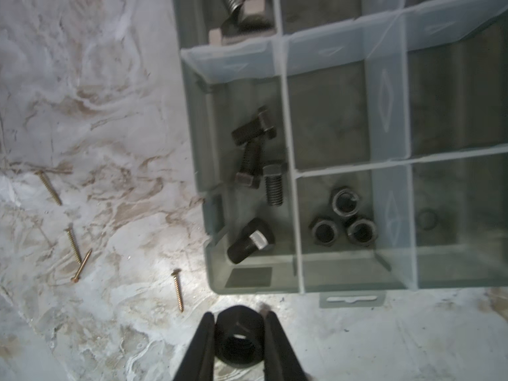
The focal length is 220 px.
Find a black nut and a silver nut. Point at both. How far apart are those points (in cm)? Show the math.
Black nut: pixel (238, 334), depth ~ 8.9 cm
Silver nut: pixel (324, 232), depth ~ 18.3 cm
Difference in the image plane ~ 7.4 cm
Depth difference = 18.3 - 8.9 = 9.4 cm
Straight-line distance = sqrt(difference in the image plane**2 + depth difference**2) = sqrt(7.4**2 + 9.4**2) = 12.0 cm
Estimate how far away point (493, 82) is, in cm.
14.2
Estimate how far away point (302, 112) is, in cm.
18.1
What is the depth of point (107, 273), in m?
0.234
